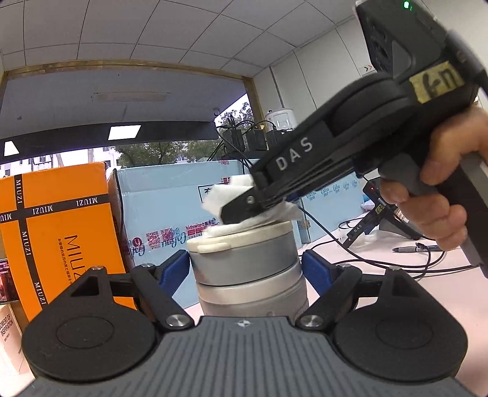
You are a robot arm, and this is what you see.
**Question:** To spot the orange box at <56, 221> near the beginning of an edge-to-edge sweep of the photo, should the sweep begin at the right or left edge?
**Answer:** left

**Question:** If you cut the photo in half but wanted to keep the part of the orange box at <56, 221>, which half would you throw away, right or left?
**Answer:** right

